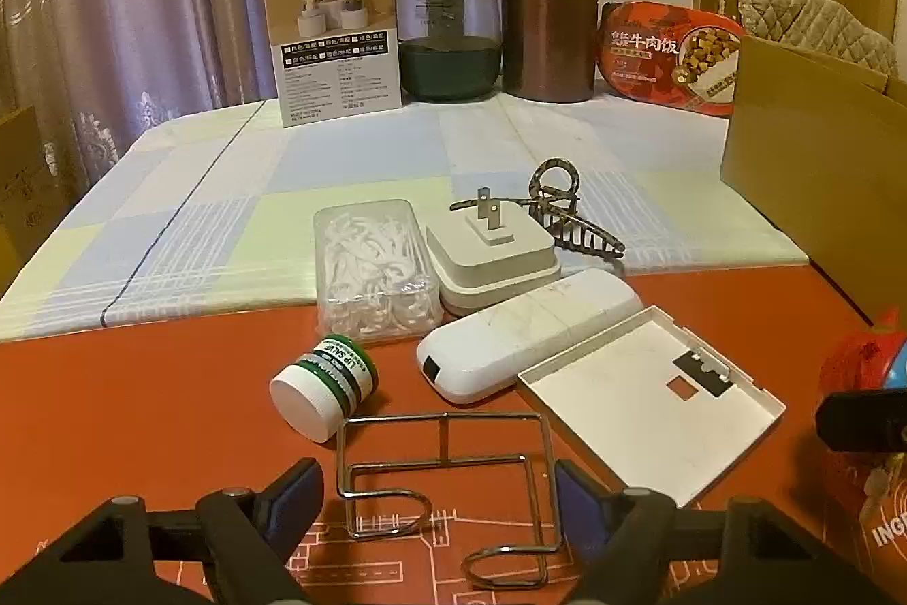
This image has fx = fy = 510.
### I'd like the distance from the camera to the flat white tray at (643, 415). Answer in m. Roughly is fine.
0.19 metres

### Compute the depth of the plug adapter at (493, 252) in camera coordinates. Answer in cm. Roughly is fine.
24 centimetres

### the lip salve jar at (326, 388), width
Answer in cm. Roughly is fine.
3 centimetres

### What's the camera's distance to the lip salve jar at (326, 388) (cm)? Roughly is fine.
18 centimetres

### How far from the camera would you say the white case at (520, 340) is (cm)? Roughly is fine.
21 centimetres

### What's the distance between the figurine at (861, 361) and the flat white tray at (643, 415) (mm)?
93 millimetres

